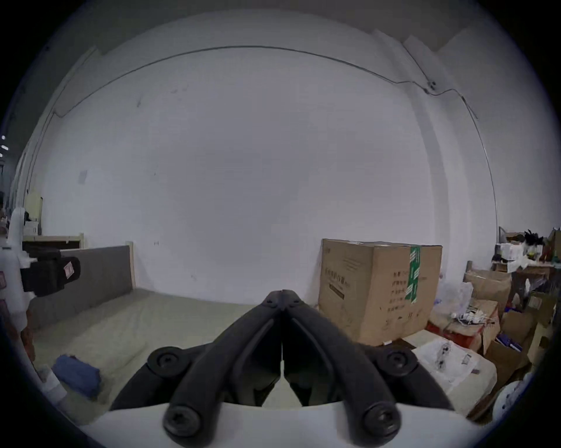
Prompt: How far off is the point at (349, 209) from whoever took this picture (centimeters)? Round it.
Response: About 122 cm.

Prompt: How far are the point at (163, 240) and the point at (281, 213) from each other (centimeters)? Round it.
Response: About 93 cm.

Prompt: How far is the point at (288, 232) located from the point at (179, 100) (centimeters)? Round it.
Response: About 161 cm.

